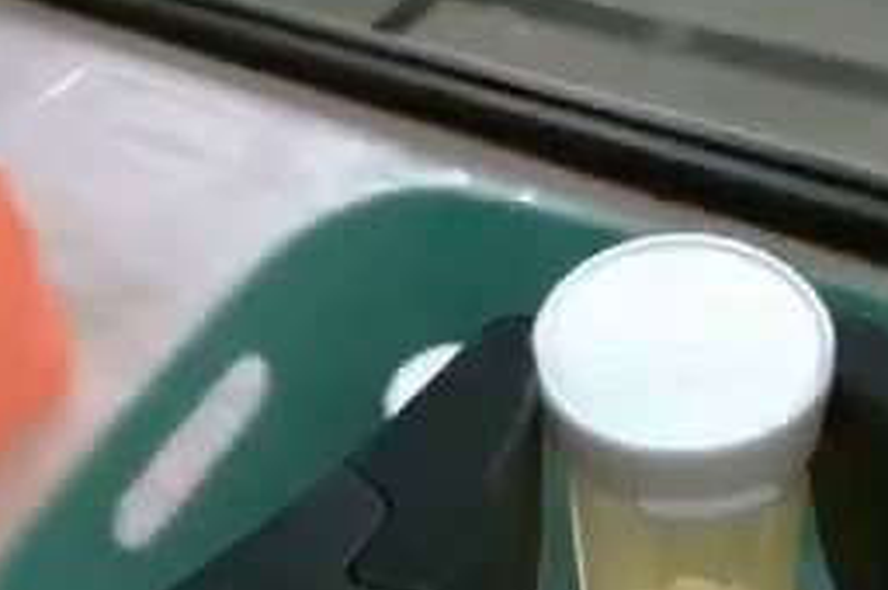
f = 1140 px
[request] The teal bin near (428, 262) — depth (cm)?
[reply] Estimated at 26.1 centimetres.
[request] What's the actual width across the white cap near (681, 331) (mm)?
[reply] Roughly 23 millimetres.
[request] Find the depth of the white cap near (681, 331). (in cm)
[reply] About 9.3 centimetres.
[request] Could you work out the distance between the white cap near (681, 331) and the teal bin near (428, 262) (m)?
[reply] ~0.174 metres
